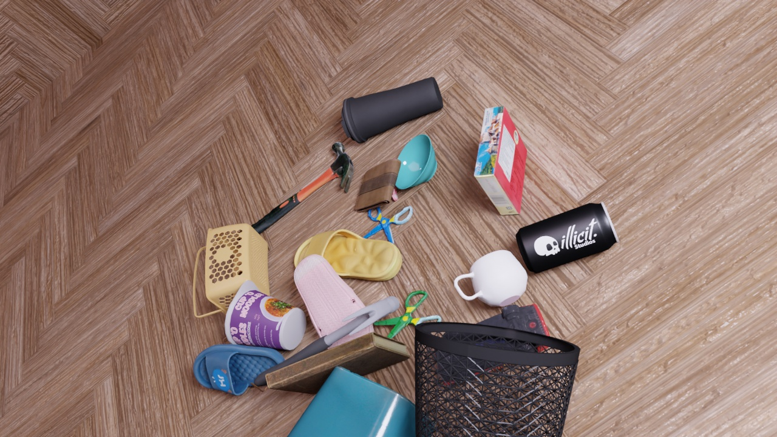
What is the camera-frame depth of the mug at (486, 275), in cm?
91.6
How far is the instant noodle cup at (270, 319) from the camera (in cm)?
110.9
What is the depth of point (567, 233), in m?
0.868
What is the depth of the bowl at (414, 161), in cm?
114.3
